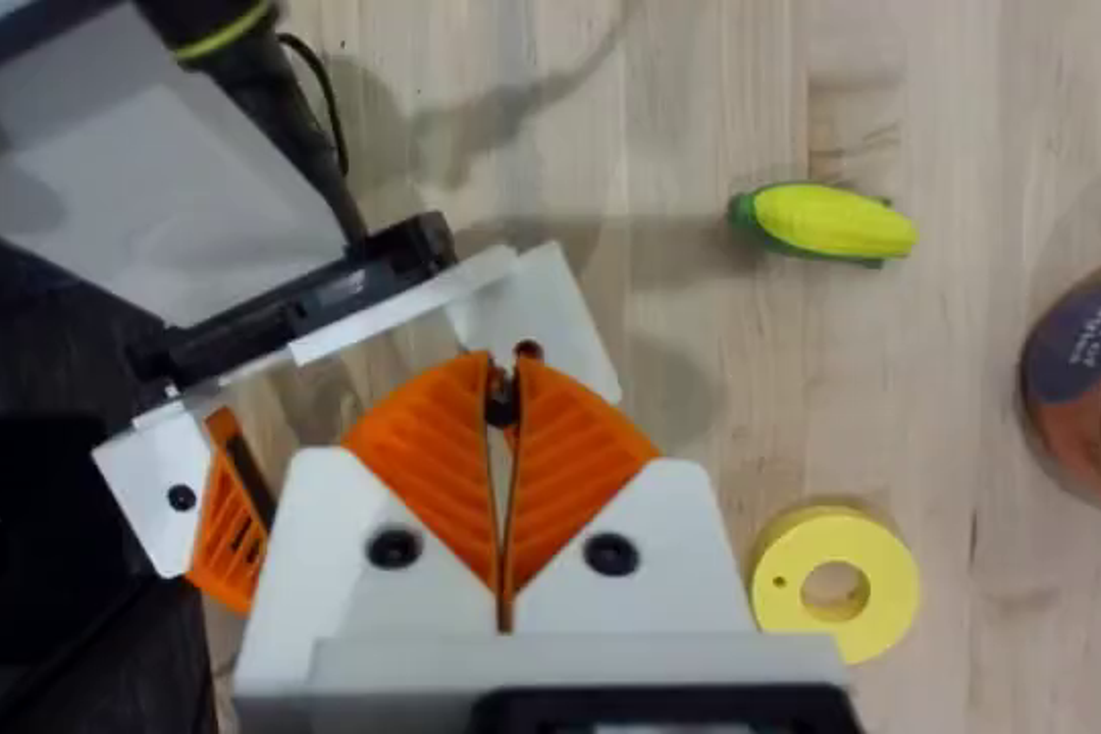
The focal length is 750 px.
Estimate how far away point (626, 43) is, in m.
0.388
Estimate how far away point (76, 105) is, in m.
0.144
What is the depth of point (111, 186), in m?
0.165
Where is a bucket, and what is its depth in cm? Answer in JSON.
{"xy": [1083, 378], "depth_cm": 34.1}
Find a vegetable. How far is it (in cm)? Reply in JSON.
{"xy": [822, 221], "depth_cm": 36.5}
